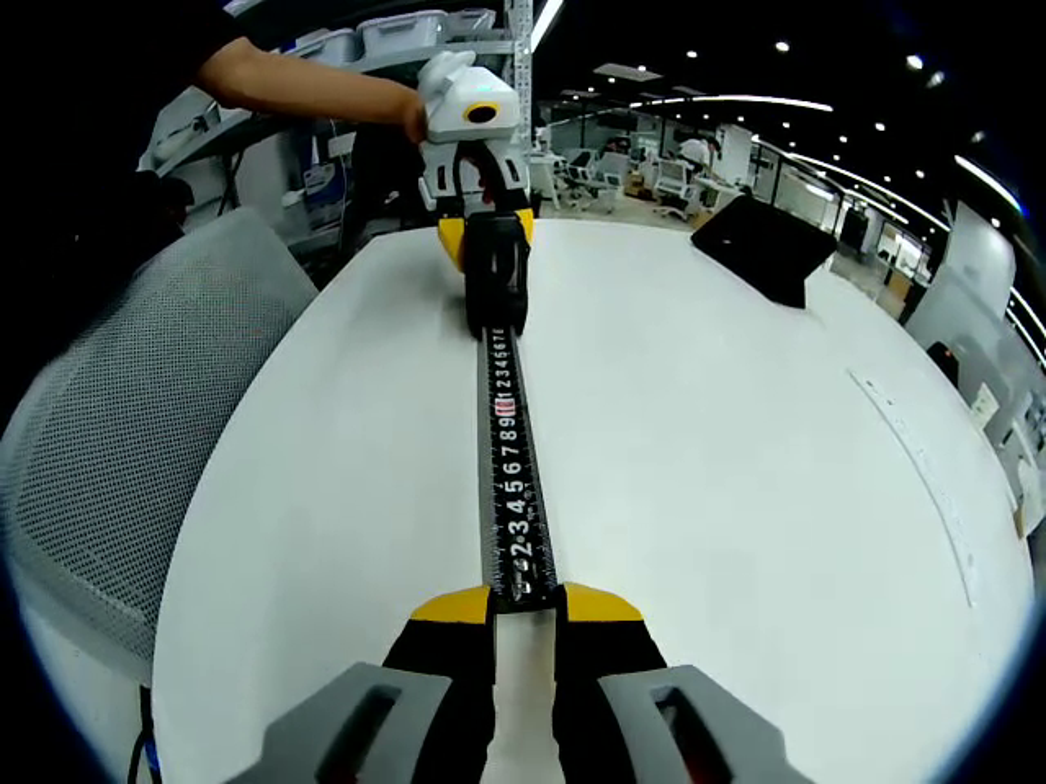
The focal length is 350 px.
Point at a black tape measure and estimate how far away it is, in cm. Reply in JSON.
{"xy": [520, 567], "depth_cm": 11.7}
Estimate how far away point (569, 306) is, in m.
0.286
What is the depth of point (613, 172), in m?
2.992
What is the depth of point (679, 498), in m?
0.157
